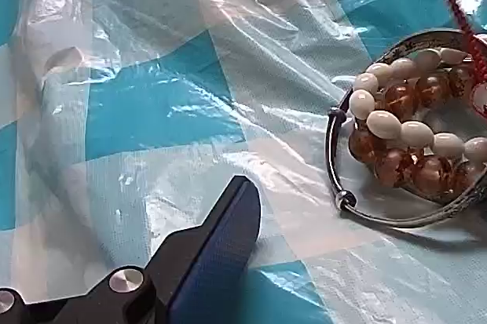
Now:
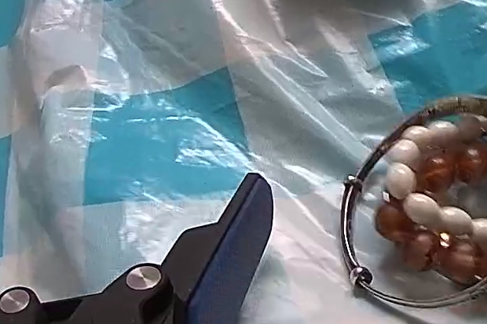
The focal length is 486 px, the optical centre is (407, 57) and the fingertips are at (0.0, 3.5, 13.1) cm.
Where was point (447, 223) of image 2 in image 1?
[408, 136]
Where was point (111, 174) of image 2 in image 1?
[110, 133]
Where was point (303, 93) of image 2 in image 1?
[278, 46]
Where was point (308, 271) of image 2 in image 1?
[289, 196]
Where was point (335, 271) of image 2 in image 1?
[316, 195]
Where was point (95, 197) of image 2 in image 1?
[96, 153]
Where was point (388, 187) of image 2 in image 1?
[355, 113]
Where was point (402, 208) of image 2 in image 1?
[367, 127]
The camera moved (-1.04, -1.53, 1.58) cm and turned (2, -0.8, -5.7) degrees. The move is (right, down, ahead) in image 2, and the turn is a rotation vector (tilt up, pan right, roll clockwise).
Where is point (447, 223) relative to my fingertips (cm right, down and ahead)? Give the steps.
Same point in image 1: (408, 136)
Lens distortion: too large to triangulate
Depth by eye ≈ 12.1 cm
Right of the camera ≈ 1.0 cm
Down from the camera ≈ 4.3 cm
From the fingertips = (right, down, depth) - fingertips = (1.0, 4.3, 12.1) - (0.0, 3.5, 13.1) = (1.0, 0.8, -1.0) cm
Between the fingers? yes
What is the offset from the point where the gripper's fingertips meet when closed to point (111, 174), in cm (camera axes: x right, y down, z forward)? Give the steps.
Same point in image 1: (110, 133)
Lens distortion: too large to triangulate
Depth by eye ≈ 12.3 cm
Right of the camera ≈ -8.9 cm
Down from the camera ≈ 3.5 cm
From the fingertips = (right, down, depth) - fingertips = (-8.9, 3.5, 12.3) - (0.0, 3.5, 13.1) = (-8.9, 0.0, -0.8) cm
Between the fingers? no
